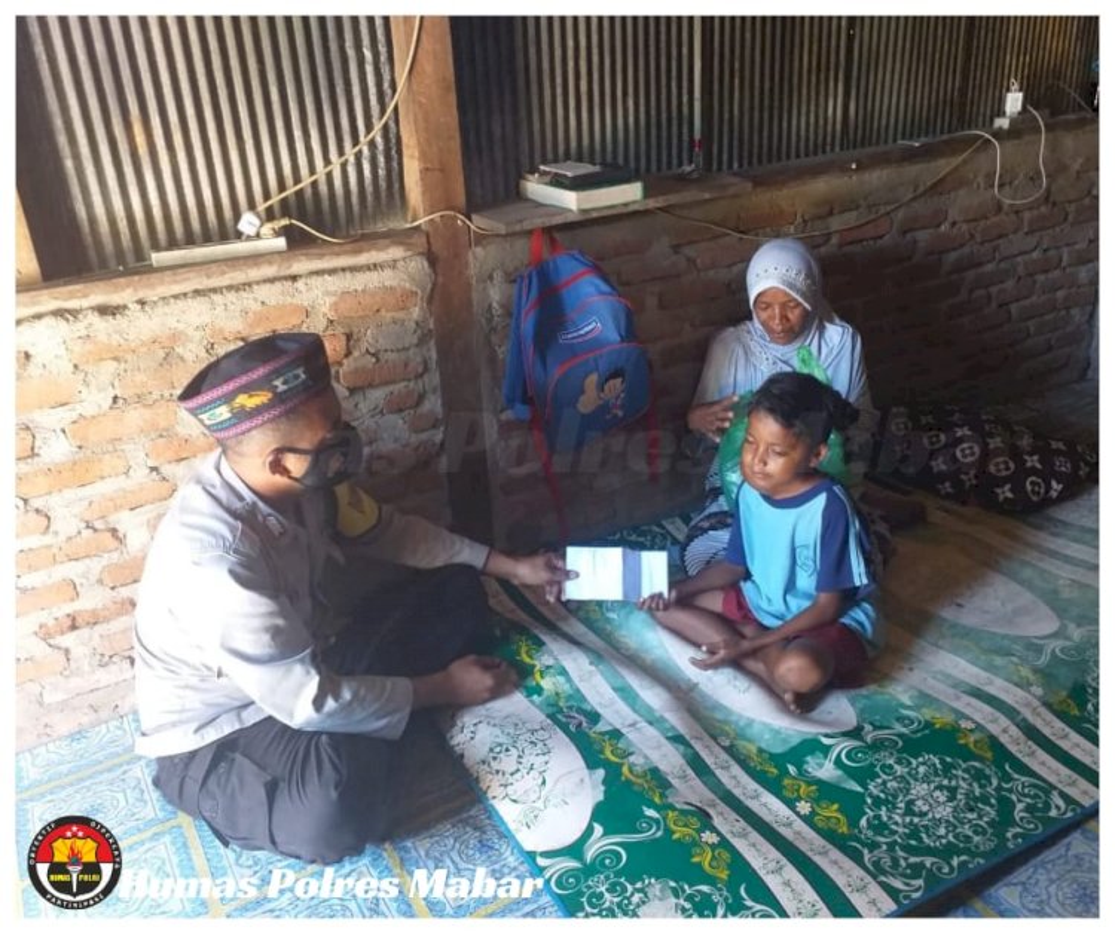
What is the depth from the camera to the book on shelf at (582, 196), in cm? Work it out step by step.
Edges: (520, 190), (644, 195)
Physical span parallel to the image plane: about 28.4 cm
Span in the image = sqrt((644 - 520)^2 + (195 - 190)^2) = 124 px
Focal length: about 940 px
Distance = focal length * physical span / span in the image = 940 * 28.4 / 124 = 215.3 cm
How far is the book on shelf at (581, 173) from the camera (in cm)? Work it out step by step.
Edges: (537, 176), (638, 176)
Physical span parallel to the image plane: about 23.1 cm
Span in the image = 638 - 537 = 101 px
Distance = focal length * physical span / span in the image = 940 * 23.1 / 101 = 215.0 cm
